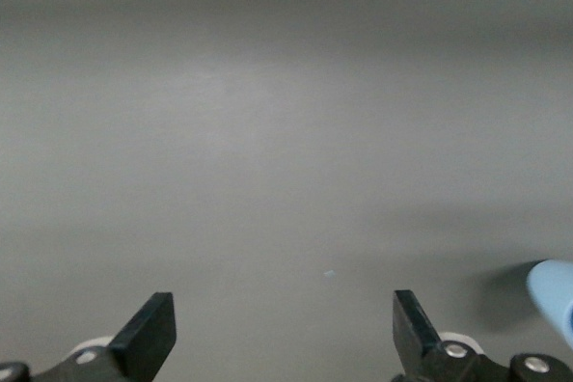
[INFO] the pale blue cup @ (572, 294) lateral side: Right.
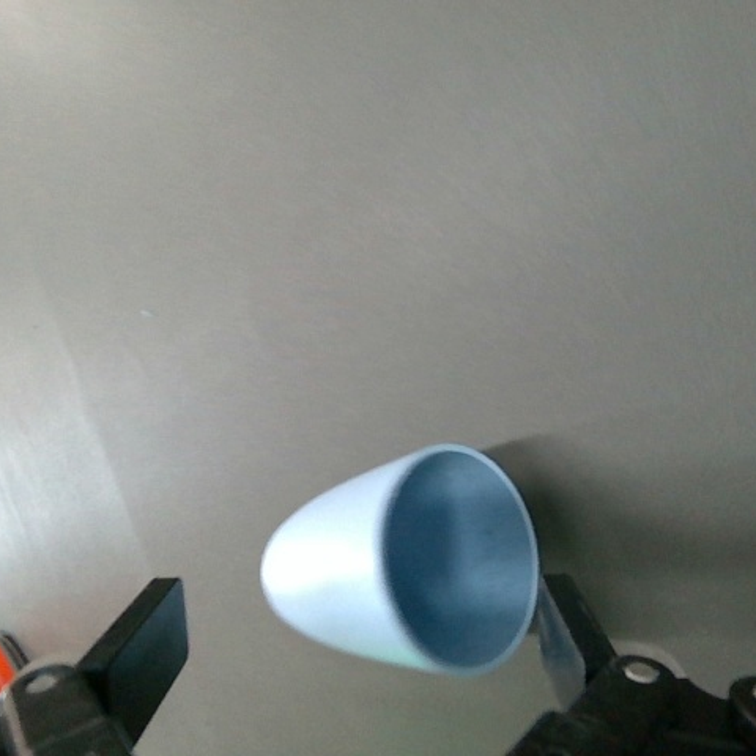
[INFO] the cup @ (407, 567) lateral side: Right.
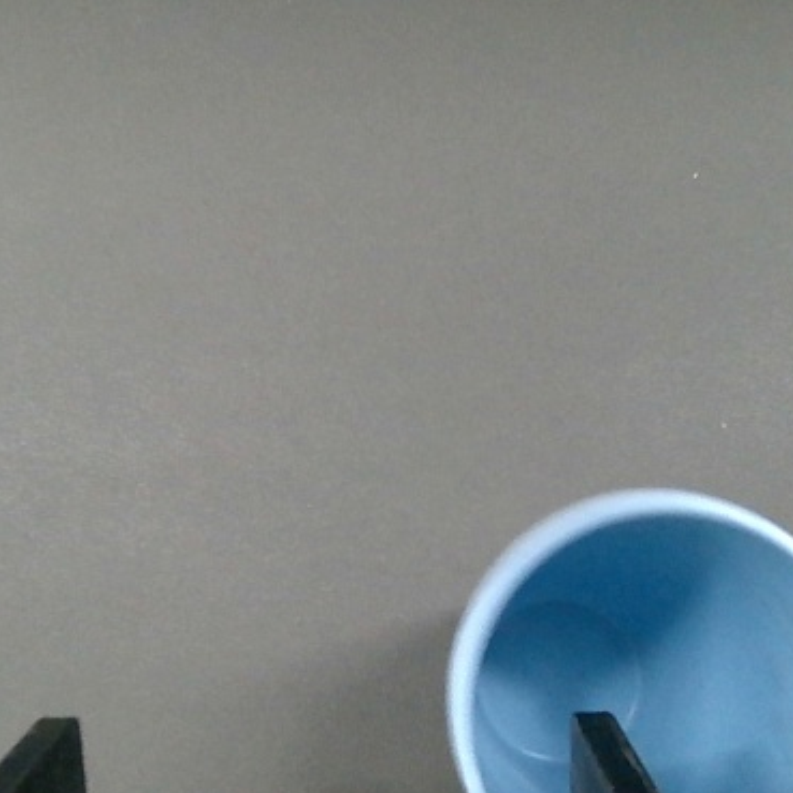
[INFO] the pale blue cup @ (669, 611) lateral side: Right.
